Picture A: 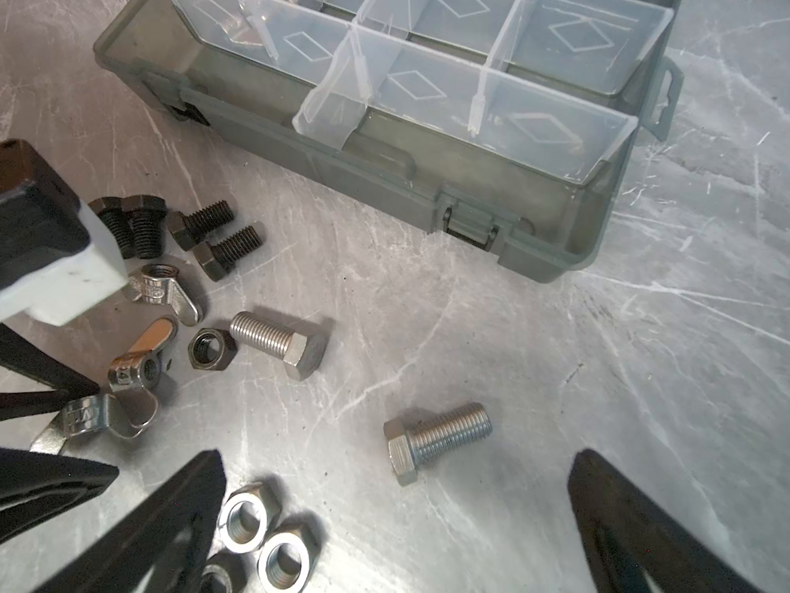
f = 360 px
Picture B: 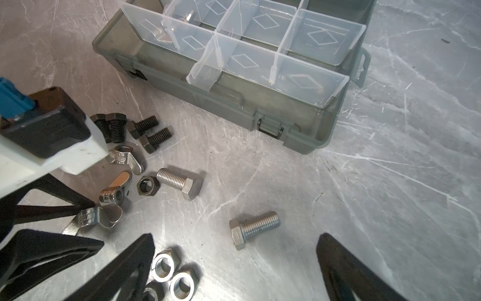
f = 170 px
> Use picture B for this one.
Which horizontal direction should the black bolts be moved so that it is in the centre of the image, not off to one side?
right
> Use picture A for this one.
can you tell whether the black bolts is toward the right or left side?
left
